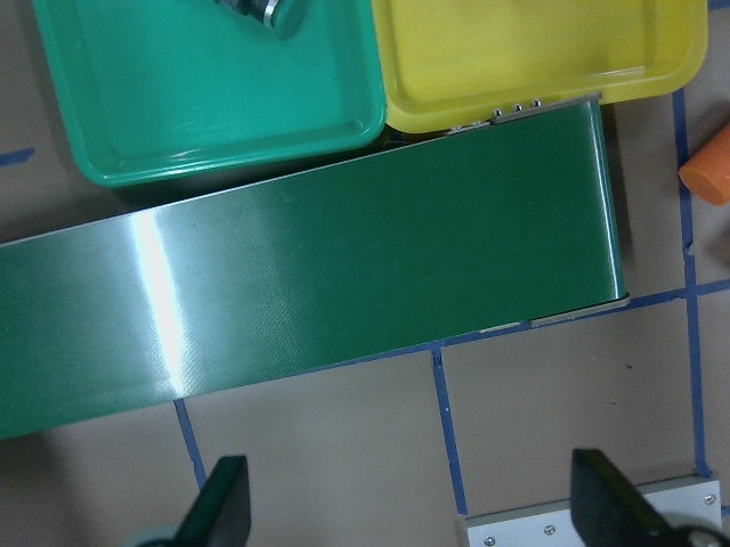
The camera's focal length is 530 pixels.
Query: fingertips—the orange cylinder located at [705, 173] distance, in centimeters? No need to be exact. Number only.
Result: 39
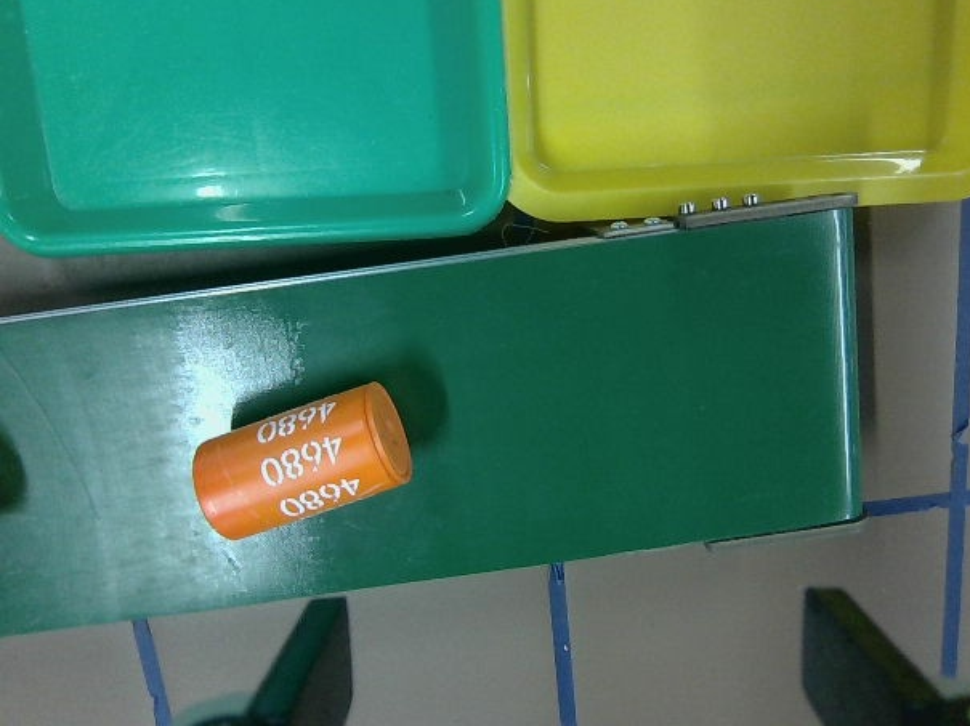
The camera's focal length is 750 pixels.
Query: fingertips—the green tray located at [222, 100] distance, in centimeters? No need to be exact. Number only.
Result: 31
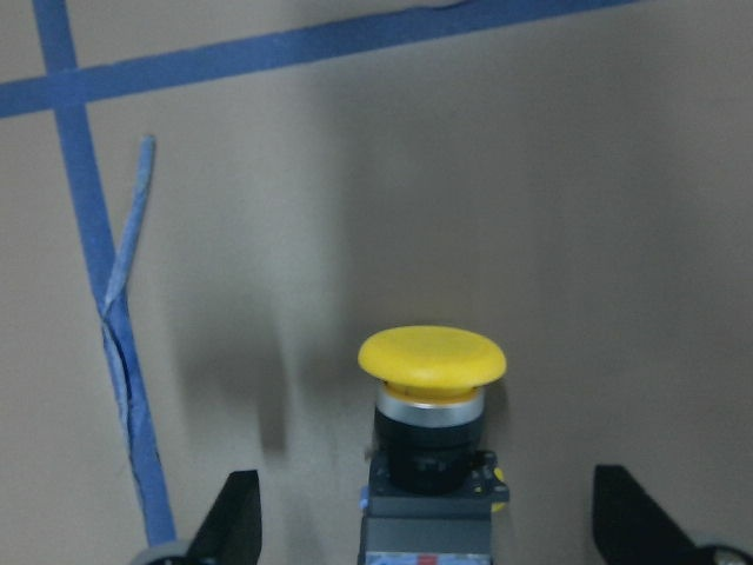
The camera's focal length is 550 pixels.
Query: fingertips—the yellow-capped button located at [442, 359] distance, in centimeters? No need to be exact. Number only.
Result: 4
